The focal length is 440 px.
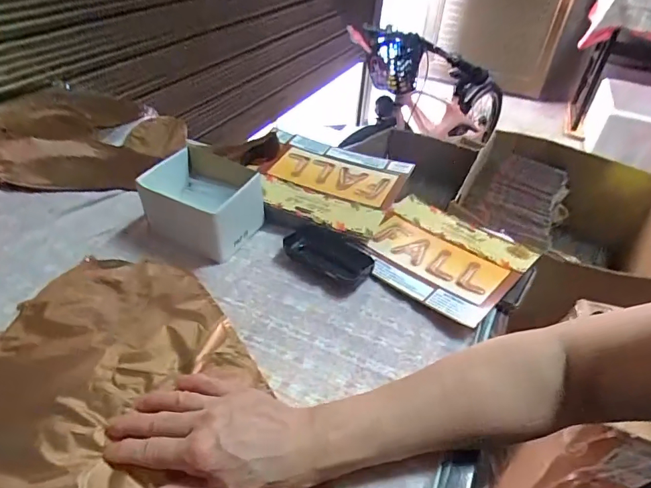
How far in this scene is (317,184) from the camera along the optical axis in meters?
0.591

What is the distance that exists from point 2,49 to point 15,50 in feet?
0.056

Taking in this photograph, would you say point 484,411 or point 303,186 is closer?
point 484,411

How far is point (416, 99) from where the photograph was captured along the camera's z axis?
1.549 meters

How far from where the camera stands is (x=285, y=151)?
63.3 cm

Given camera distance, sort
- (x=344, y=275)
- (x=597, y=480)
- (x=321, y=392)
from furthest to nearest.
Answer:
1. (x=597, y=480)
2. (x=344, y=275)
3. (x=321, y=392)

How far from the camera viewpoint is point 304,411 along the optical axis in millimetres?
350

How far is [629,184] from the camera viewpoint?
1.212 metres

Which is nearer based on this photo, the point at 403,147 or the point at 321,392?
the point at 321,392

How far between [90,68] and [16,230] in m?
0.463

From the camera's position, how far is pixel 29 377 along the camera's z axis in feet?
1.324

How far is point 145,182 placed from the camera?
50.8 cm

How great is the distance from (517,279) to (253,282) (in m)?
0.300

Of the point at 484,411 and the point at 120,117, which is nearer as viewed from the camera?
the point at 484,411

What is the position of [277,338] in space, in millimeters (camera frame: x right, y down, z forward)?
(-48, 97, 447)

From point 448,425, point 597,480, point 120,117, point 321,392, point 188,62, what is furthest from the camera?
point 188,62

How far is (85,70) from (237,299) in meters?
0.662

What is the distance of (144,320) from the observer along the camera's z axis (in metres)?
0.453

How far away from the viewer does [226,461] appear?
315mm

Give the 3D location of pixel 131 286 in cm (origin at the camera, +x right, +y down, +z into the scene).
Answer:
(-21.2, 4.7, 48.7)

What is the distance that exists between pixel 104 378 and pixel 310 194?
0.312 m

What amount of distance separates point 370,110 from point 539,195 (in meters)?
1.663

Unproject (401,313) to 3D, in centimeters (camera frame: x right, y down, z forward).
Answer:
(8.3, 7.5, 47.3)
